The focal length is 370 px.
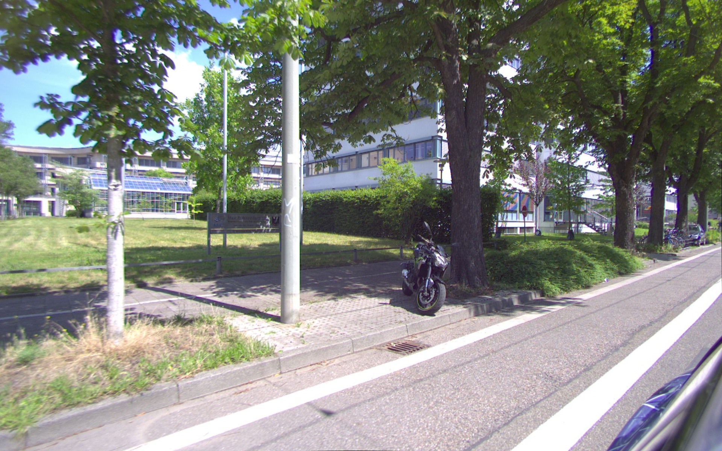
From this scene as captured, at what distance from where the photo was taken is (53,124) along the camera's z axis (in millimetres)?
3731

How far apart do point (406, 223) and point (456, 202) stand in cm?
949

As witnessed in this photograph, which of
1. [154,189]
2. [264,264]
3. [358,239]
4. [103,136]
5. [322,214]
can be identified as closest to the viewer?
[103,136]

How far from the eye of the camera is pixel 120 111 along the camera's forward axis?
3761 mm

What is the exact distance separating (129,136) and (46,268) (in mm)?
6865

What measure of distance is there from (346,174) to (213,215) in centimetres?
2310

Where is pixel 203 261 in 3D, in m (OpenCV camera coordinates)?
(-4.25, 1.08, 10.41)

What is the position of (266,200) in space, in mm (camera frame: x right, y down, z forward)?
(-7877, -1786, 32653)

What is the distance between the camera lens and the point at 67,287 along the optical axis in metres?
7.06

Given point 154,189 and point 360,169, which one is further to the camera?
point 154,189

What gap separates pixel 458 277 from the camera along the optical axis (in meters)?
7.90

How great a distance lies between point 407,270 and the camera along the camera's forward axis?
7075mm

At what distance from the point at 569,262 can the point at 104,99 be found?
10122 mm

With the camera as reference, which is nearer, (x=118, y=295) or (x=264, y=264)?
(x=118, y=295)

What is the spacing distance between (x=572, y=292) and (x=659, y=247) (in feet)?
47.8

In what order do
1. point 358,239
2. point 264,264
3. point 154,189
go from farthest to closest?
point 154,189, point 358,239, point 264,264

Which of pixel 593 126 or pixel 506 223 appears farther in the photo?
pixel 506 223

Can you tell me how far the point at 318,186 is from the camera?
125 ft

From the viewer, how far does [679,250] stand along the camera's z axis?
18682 mm

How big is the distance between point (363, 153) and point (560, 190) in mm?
15535

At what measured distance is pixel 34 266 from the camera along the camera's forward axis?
357 inches

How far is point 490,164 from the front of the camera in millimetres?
10534

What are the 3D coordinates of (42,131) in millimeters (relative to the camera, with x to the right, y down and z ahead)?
(-3165, -873, 3765)
